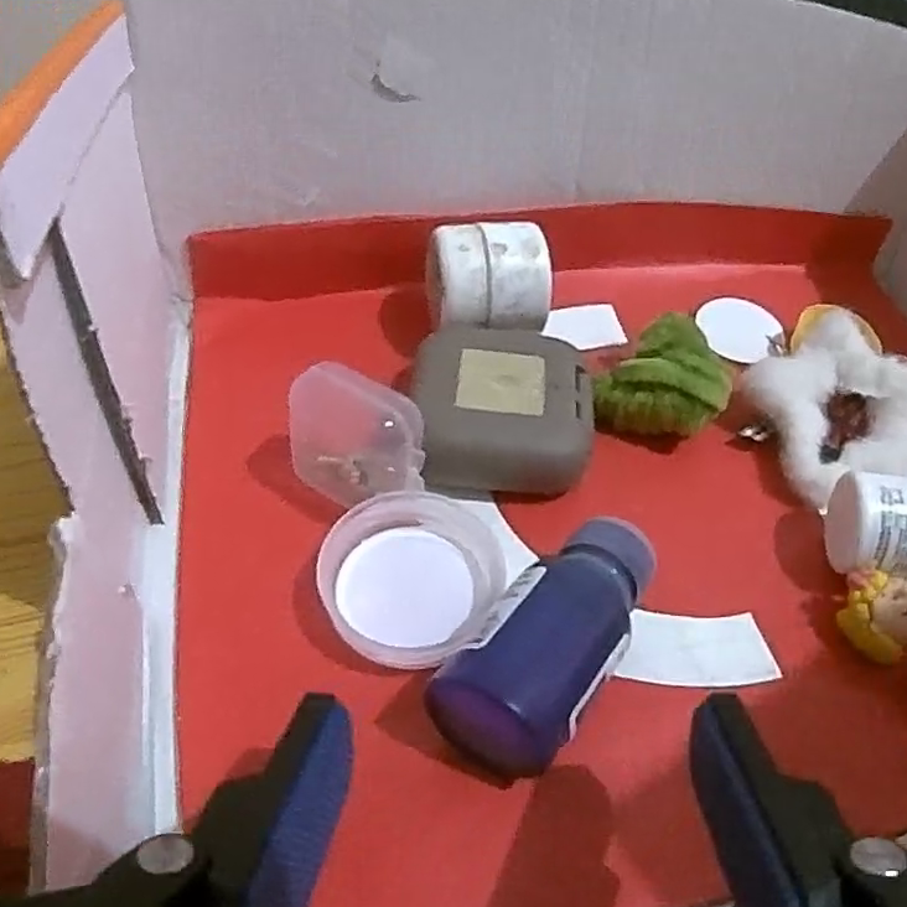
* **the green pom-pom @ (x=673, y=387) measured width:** 3 centimetres.
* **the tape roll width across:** 3 centimetres.
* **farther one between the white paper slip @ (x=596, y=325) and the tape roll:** The white paper slip.
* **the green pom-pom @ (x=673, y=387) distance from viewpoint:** 20 centimetres.
